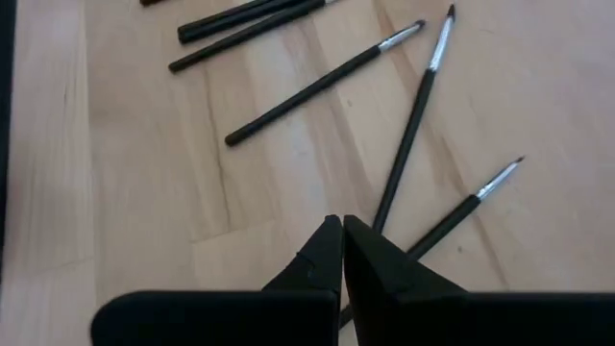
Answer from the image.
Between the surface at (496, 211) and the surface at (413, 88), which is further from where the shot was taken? The surface at (413, 88).
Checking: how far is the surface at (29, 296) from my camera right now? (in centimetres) Around 14.8 cm.
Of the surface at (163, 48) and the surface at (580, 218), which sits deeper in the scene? The surface at (163, 48).
